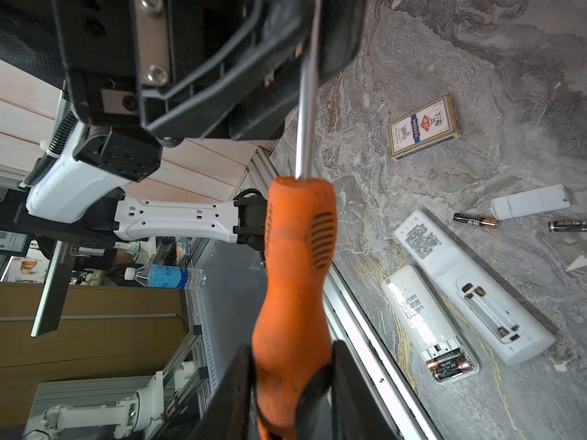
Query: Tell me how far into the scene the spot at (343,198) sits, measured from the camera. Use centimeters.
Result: 46.6 centimeters
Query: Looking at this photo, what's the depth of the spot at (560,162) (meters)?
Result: 0.266 meters
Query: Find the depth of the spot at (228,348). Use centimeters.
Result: 64.0 centimeters
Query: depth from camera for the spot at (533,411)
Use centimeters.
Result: 24.7 centimeters
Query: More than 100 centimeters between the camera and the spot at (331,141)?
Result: No
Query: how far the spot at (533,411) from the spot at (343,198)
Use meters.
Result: 0.336 meters
